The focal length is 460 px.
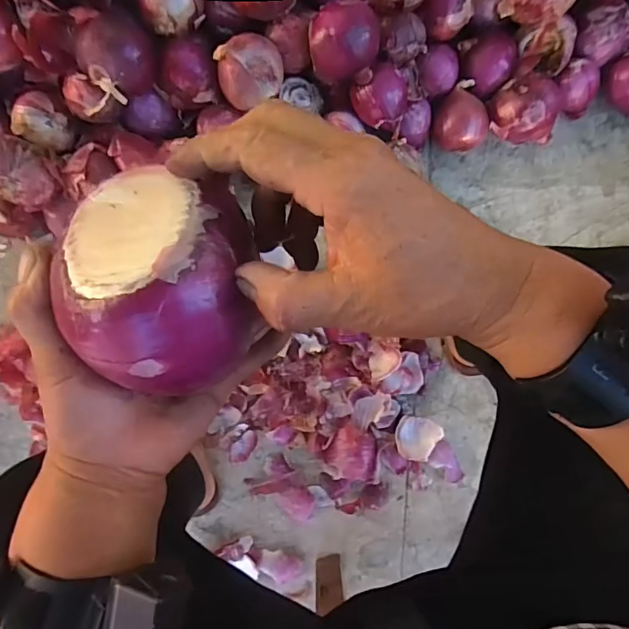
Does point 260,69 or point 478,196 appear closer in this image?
point 260,69

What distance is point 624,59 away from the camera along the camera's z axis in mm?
671

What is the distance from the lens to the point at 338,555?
0.711 m

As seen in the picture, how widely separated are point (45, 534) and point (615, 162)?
84.6cm

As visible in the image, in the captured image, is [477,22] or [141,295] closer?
[141,295]

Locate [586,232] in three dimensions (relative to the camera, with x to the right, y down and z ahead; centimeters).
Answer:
(42.4, -12.7, 72.0)

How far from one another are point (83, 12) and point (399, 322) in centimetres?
58.7

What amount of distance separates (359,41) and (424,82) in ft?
0.478

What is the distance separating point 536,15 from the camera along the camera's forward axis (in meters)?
0.593

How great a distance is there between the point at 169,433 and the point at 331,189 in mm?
160

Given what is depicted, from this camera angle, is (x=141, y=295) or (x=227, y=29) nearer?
(x=141, y=295)

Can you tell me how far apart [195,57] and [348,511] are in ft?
2.214

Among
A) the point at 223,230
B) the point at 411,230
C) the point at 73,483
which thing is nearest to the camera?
the point at 411,230

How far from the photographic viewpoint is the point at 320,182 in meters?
0.173

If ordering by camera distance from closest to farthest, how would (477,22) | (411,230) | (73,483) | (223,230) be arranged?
(411,230)
(223,230)
(73,483)
(477,22)

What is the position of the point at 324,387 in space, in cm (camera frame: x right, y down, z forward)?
(1.6, 11.4, 71.9)

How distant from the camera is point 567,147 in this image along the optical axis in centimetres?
71.8

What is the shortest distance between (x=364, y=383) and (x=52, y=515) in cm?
51.8

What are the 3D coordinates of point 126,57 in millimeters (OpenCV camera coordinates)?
(-223, -305, 559)

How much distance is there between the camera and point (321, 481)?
0.721 meters

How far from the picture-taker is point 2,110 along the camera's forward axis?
2.136ft

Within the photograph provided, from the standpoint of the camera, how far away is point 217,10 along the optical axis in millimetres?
609

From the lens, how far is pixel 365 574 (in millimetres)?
726
